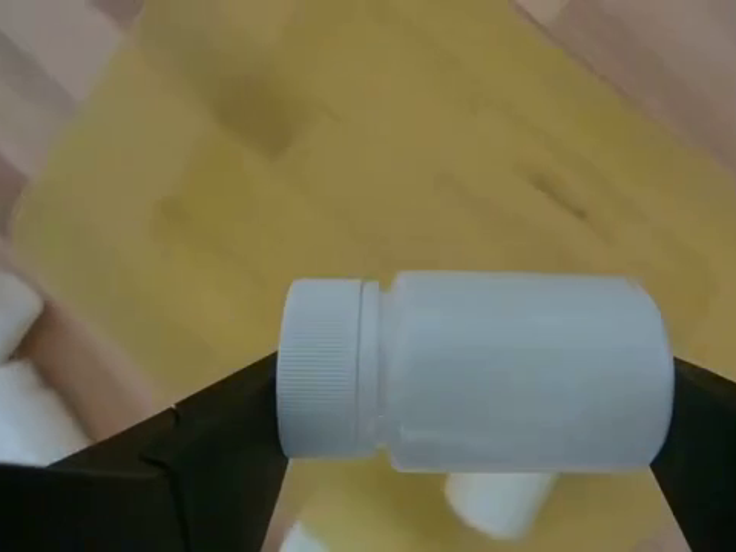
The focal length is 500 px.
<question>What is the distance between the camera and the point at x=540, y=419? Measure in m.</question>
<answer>0.084m, roughly.</answer>
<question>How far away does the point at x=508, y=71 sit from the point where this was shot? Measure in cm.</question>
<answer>It's roughly 21.8cm from the lens.</answer>
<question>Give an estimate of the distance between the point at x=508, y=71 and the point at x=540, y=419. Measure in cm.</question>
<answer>My estimate is 18.0cm.</answer>
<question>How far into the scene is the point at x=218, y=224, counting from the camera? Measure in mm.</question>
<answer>Depth: 261mm.</answer>
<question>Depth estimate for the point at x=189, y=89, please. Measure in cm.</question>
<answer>It's roughly 26.0cm from the lens.</answer>
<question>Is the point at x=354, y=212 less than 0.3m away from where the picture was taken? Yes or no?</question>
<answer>Yes.</answer>
